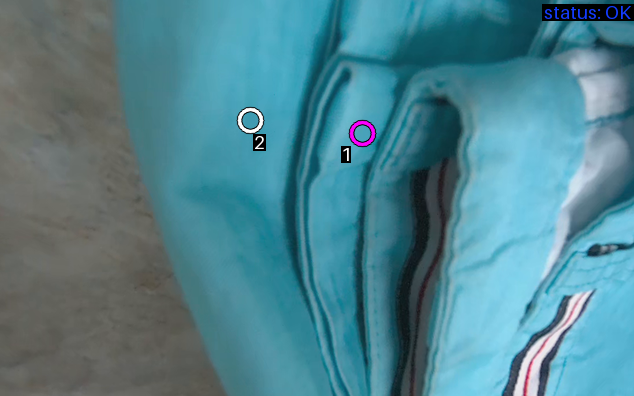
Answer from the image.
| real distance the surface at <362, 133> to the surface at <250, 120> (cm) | 2.0 |
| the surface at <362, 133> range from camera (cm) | 7.0 |
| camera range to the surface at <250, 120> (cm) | 7.0 |
